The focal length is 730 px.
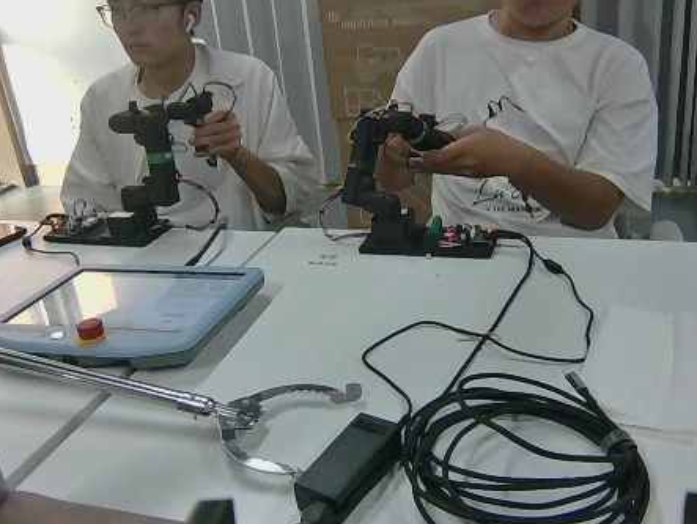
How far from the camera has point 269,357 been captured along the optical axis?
855 millimetres

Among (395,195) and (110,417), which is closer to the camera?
(110,417)

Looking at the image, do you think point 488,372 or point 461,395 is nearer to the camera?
point 461,395

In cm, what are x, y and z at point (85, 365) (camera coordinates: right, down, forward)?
(-30.4, 12.1, 87.7)

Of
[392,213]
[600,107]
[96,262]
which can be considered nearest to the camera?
[392,213]

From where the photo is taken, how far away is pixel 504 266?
1004 millimetres

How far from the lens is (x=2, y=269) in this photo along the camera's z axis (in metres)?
1.17

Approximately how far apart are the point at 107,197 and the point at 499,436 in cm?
118.4

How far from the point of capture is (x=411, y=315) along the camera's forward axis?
0.91m

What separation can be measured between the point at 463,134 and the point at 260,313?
1.603 ft

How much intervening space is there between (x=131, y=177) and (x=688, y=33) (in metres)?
2.36

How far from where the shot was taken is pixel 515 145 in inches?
49.17

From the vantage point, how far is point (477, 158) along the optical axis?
121.0 centimetres

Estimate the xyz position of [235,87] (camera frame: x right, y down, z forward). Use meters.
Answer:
(-0.234, -0.363, 1.535)

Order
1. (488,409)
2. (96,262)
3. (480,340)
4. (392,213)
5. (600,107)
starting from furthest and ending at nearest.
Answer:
(600,107)
(96,262)
(392,213)
(480,340)
(488,409)

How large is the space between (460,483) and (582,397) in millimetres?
180

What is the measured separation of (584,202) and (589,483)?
2.582ft

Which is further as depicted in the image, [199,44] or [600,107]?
[199,44]

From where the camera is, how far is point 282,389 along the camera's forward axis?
77.5 cm

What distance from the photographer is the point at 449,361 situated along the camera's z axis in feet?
2.66

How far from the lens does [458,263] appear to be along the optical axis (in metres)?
1.02

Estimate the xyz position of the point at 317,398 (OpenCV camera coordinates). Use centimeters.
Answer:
(-3.2, 14.3, 77.3)

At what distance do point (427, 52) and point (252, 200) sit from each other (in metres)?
0.47
